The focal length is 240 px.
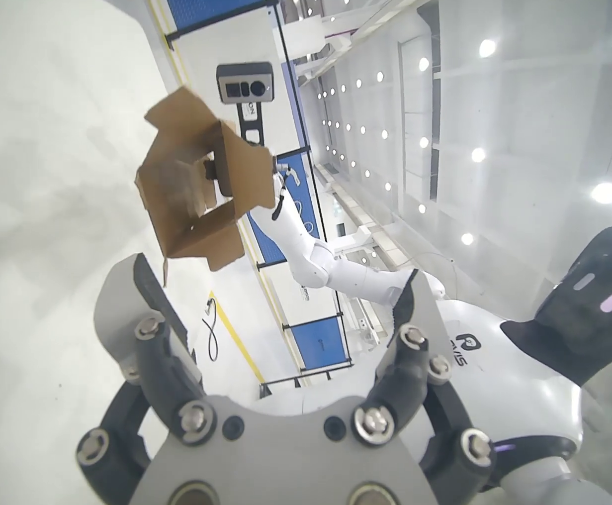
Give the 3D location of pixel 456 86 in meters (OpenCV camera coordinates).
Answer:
(2.244, -2.460, 3.584)

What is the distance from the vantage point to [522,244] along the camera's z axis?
350.0 centimetres

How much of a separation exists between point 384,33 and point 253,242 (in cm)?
464.2

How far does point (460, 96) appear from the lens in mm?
3602

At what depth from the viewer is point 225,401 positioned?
59 mm

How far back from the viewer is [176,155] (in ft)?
0.643

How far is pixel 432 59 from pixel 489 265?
348.6 cm

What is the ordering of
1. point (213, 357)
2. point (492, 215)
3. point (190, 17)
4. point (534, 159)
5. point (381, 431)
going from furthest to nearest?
1. point (492, 215)
2. point (534, 159)
3. point (190, 17)
4. point (213, 357)
5. point (381, 431)

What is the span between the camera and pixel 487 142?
11.386 feet

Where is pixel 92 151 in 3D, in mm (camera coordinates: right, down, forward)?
(-284, -137, 287)

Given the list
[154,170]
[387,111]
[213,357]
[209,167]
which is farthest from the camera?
[387,111]

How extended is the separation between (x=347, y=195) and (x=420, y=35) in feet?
12.556

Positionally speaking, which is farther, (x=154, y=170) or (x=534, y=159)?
(x=534, y=159)

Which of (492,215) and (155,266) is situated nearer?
(155,266)

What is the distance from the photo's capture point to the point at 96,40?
32.6cm

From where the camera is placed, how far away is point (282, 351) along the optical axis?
406.4 cm

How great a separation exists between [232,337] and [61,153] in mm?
2124

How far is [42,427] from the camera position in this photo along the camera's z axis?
0.151 metres

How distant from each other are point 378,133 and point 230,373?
597.4 cm

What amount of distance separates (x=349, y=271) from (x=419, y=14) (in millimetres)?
5098

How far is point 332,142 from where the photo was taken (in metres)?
7.064

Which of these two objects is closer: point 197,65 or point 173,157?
point 173,157

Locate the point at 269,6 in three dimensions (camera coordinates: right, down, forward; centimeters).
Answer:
(-34.8, -243.9, 225.2)
